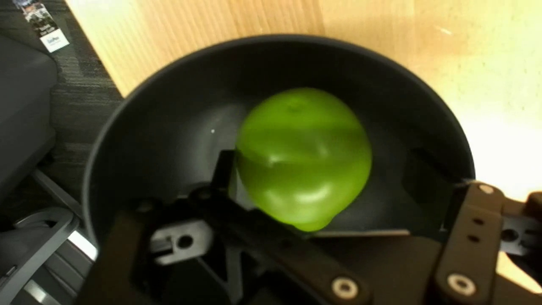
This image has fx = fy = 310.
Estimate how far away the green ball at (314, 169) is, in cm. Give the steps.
True size ≈ 6.6 cm
Opposite edges: (256, 106), (347, 205)
Apparent size = √((347 − 256)² + (205 − 106)²) = 134 px
Depth = focal length × true size / apparent size = 310 × 6.6 / 134 = 15.3 cm
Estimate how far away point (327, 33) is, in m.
0.161
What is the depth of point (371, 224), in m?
0.196
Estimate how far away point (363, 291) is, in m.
0.068
